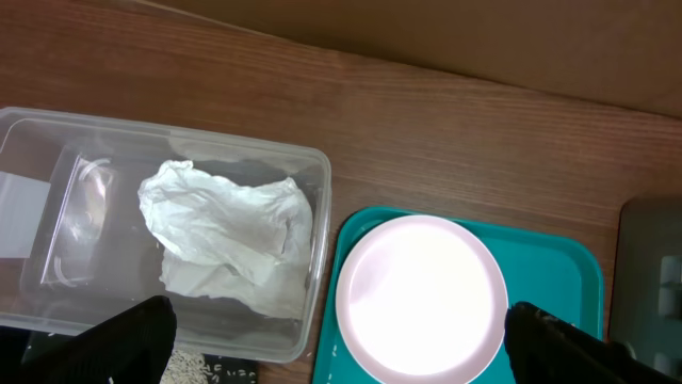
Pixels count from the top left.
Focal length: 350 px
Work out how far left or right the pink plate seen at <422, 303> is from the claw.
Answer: Right by 92 mm.
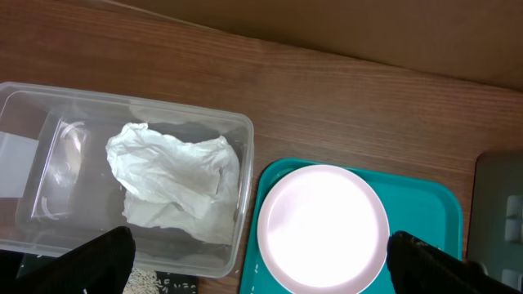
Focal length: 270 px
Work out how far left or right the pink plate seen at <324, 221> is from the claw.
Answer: Right by 92 mm.
